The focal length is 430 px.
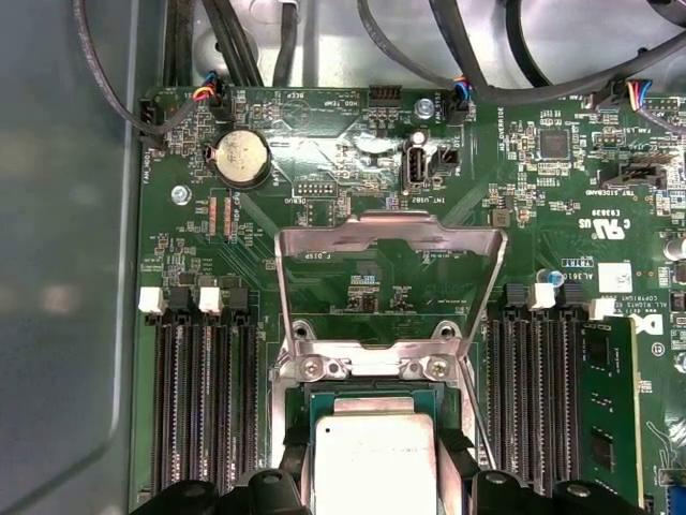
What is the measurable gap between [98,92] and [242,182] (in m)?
0.055

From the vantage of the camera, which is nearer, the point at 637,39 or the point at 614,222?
the point at 614,222

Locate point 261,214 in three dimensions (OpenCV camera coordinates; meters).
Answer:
(-0.031, -0.019, 0.163)

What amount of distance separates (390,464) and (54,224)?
12.8cm

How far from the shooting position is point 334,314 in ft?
0.529

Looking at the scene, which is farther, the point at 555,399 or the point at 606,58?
the point at 606,58

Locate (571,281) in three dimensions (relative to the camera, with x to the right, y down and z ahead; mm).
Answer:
(89, 7, 164)

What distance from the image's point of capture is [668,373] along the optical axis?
162 millimetres

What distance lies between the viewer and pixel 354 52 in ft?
0.602

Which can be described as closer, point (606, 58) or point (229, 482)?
point (229, 482)

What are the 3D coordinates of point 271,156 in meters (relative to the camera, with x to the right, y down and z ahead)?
(-0.027, -0.042, 0.165)

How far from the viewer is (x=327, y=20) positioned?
0.606 feet

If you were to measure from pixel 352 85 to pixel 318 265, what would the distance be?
0.081 meters

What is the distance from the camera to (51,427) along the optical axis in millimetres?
117

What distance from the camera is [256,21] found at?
188 millimetres

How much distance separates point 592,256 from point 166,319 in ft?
0.531

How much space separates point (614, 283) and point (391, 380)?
9.5cm

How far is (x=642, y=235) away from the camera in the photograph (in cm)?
16.5

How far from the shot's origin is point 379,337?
6.33 inches

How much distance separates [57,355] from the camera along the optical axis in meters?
0.120

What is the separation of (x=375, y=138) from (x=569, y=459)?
141 millimetres

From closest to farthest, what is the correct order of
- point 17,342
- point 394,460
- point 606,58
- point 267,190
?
point 17,342 < point 394,460 < point 267,190 < point 606,58

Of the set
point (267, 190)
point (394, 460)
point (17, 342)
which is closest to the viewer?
point (17, 342)
